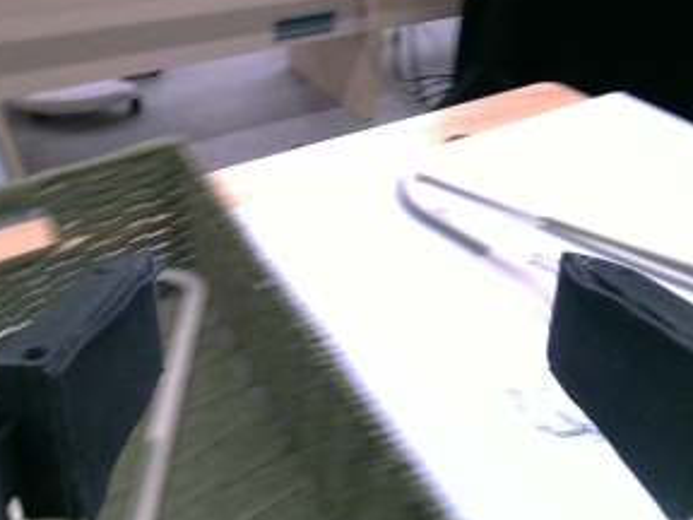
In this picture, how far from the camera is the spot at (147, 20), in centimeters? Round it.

131 centimeters.

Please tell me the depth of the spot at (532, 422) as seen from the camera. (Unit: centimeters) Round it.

33 centimeters.

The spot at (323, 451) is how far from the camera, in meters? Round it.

0.24 meters.

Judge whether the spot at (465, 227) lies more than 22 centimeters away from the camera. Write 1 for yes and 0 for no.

1

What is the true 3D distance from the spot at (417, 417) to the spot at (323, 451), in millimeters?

97 millimeters.

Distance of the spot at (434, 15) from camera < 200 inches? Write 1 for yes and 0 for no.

1

